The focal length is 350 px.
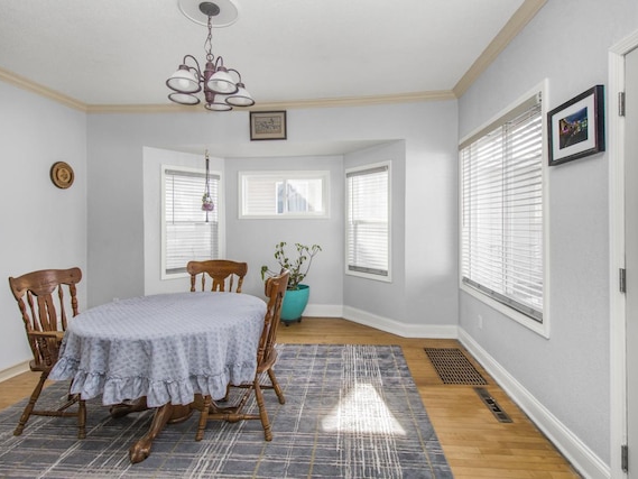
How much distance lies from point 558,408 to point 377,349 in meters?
1.69

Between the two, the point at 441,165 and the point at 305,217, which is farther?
the point at 305,217

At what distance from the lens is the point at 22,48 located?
2.67 m

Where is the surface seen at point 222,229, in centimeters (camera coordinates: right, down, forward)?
(-132, -14, 475)

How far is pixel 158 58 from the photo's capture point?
2888 mm

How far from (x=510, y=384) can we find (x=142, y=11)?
358 cm

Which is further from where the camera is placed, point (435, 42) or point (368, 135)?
point (368, 135)

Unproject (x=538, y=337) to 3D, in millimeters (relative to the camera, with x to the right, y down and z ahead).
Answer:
(1368, 607, 2156)

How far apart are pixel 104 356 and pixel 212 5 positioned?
2116mm

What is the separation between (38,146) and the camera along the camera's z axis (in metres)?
3.31

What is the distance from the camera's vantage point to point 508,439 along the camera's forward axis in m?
2.02

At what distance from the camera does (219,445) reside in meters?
1.97

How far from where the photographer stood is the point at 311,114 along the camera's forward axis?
3.90 metres

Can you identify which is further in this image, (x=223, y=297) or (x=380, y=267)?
(x=380, y=267)

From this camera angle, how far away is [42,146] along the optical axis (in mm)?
3350

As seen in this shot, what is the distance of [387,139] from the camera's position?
12.5 ft

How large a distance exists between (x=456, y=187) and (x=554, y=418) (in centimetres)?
230

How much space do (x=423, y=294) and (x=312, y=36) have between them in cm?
270

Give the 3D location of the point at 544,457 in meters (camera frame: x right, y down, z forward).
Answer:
(1.21, 1.17, 1.86)

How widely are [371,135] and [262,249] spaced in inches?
81.6

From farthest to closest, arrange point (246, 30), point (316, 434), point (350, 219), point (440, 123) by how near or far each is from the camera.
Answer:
point (350, 219) > point (440, 123) > point (246, 30) > point (316, 434)

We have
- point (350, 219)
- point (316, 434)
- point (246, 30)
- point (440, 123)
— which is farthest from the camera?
point (350, 219)

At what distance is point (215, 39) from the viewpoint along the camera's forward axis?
8.48 feet
